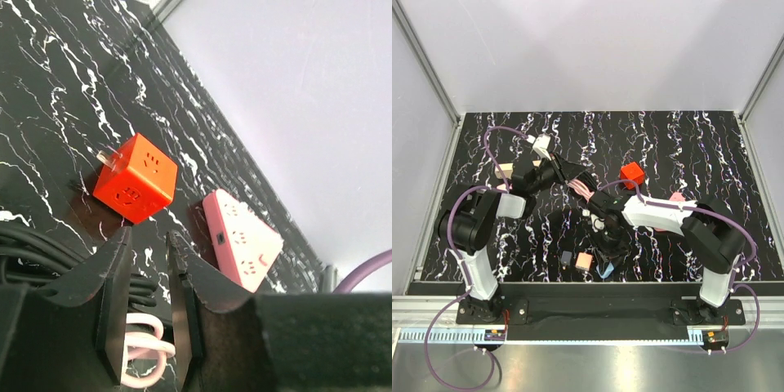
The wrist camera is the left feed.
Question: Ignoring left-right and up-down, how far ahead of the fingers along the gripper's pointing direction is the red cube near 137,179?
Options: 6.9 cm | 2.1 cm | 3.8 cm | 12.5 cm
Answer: 12.5 cm

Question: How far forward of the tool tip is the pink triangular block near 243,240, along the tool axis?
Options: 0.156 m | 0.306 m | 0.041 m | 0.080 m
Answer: 0.156 m

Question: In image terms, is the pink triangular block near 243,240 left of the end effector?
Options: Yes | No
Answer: No

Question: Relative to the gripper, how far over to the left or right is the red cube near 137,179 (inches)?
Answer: left 0.6 in

